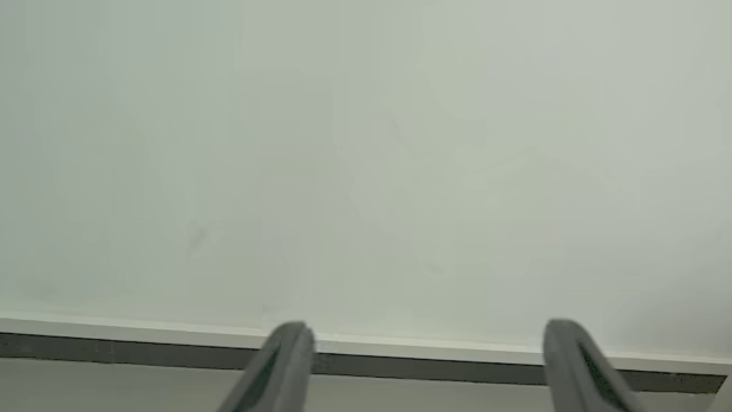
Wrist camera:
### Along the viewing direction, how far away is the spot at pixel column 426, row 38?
About 60.3 cm.

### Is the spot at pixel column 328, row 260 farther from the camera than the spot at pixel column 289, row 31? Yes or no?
Yes.

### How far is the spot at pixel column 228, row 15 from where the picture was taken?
About 58.6 cm.

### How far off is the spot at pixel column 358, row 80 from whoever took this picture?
About 61.8 cm.

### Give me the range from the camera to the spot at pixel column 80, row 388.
About 69.6 cm.

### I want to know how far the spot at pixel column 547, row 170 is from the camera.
About 67.0 cm.

